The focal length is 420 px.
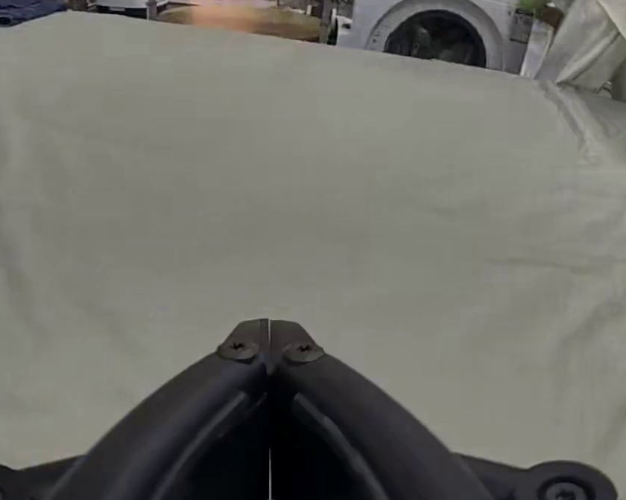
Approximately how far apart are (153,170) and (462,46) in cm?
120.3

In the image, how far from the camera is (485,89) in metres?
0.73

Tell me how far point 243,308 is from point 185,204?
11.7 centimetres

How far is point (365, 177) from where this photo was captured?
414 mm

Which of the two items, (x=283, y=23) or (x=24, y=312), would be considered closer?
(x=24, y=312)

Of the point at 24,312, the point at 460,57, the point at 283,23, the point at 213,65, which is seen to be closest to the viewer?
the point at 24,312

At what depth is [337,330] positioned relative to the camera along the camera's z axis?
10.57 inches

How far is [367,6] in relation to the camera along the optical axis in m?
1.15

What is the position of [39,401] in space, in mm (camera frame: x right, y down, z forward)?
(-140, 90, 191)

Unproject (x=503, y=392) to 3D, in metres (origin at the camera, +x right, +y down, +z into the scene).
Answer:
(0.117, 0.094, 0.245)

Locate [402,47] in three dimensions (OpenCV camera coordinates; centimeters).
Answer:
(30.4, -63.9, 124.6)

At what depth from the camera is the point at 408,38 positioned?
1.22m

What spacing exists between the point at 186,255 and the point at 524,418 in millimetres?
248

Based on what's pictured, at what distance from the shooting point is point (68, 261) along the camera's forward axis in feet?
0.88

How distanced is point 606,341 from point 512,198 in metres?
0.19

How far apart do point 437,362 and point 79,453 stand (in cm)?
20.6

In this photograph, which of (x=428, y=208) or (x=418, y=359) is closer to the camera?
(x=418, y=359)

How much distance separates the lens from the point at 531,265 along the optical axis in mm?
340

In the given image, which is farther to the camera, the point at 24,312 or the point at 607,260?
the point at 607,260

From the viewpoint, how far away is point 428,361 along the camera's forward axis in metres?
0.26

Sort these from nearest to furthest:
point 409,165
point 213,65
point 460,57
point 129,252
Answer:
point 129,252 → point 409,165 → point 213,65 → point 460,57

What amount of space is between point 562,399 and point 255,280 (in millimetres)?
221

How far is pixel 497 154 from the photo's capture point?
1.626 ft
